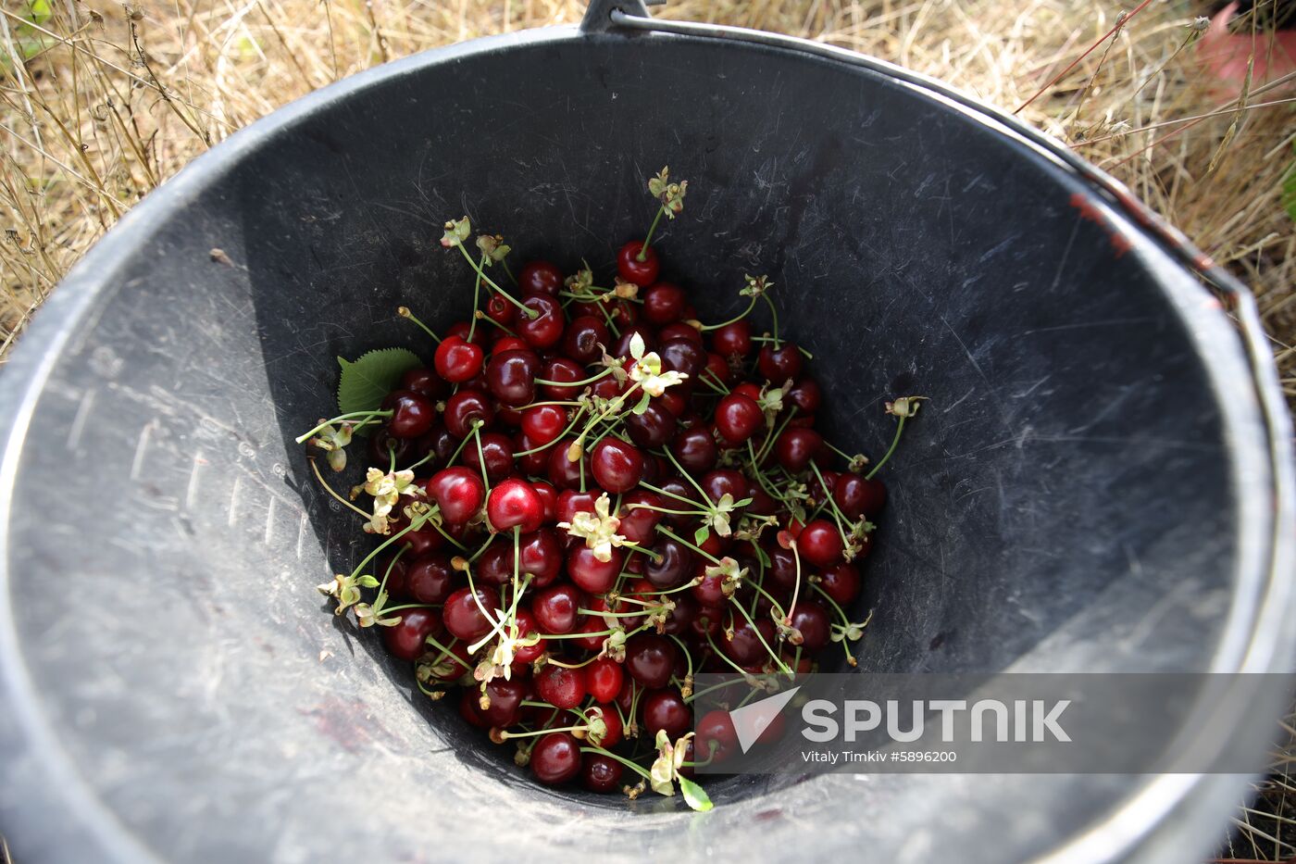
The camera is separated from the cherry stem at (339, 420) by 31.9 cm.
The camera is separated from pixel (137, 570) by 23.8 cm.
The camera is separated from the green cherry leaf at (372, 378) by 34.2 cm.
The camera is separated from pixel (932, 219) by 30.3 cm.
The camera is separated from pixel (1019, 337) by 28.1 cm.
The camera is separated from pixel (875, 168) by 31.1 cm.
